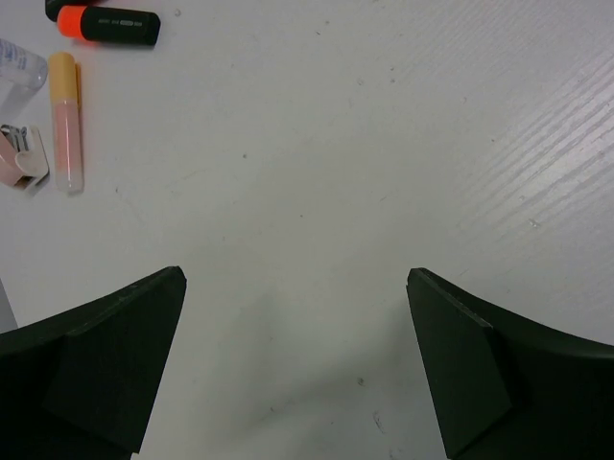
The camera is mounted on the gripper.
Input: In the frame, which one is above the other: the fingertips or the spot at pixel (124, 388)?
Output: The fingertips appear above the spot at pixel (124, 388) in the frame.
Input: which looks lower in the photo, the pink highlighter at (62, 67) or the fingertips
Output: The fingertips are lower in the photo.
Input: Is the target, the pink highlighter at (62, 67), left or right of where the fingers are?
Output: Left.
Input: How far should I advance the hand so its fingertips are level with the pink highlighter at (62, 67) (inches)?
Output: That'd be 8.7 in.
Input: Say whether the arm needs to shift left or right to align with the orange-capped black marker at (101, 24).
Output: The orange-capped black marker at (101, 24)? left.
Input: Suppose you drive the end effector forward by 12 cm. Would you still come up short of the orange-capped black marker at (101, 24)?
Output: yep
